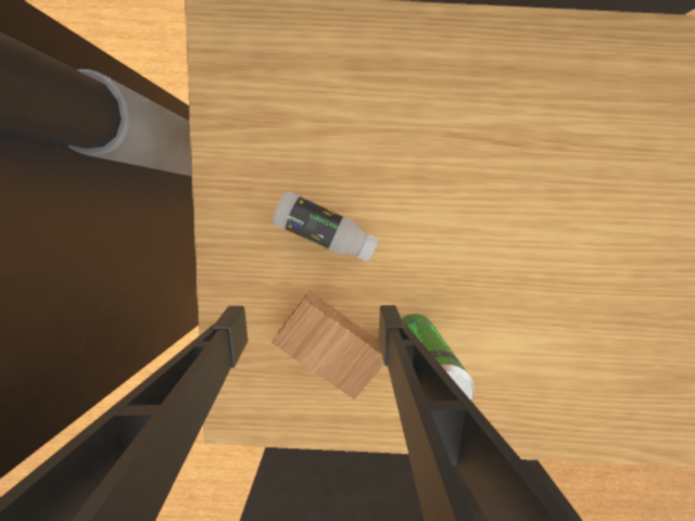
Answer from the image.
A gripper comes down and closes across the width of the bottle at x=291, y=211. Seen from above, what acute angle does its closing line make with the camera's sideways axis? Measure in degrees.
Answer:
68°
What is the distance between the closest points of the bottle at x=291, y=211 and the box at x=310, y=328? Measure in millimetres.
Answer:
62 millimetres
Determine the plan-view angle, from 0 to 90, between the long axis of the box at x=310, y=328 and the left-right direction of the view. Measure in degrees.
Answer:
37°
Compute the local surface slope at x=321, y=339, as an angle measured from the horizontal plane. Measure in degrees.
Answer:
0°
